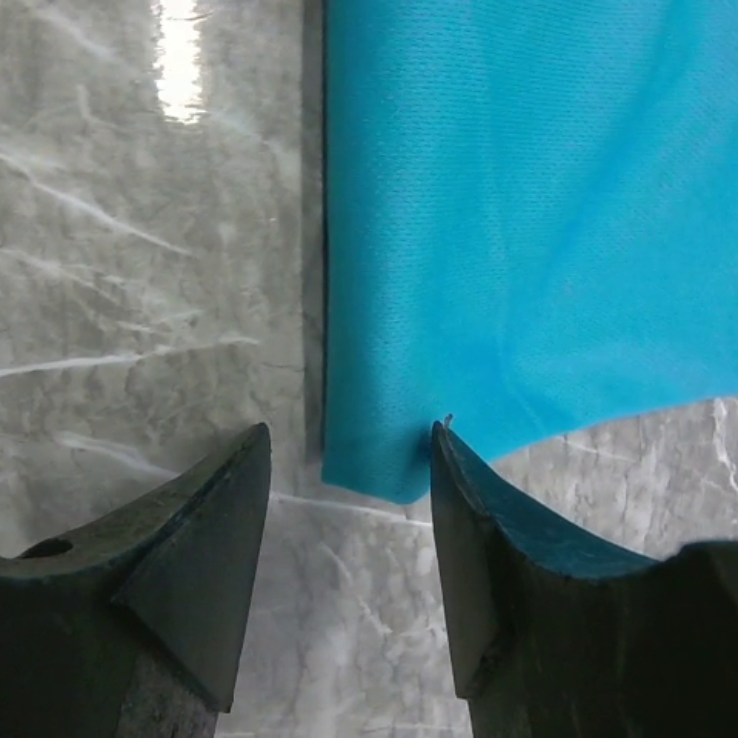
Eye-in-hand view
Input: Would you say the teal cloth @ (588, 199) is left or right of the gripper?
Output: right
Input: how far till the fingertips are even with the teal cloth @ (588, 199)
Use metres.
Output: 0.07
